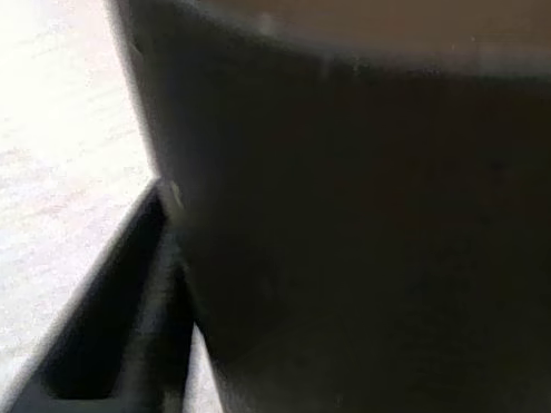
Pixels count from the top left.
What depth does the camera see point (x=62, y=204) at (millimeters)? 238 mm
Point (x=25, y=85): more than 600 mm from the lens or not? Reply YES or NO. NO
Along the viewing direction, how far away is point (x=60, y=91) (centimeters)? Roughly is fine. 30 cm
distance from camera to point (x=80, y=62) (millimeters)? 319 mm
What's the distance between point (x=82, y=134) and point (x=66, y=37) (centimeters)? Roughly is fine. 9 cm
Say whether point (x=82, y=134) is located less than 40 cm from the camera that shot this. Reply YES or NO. YES
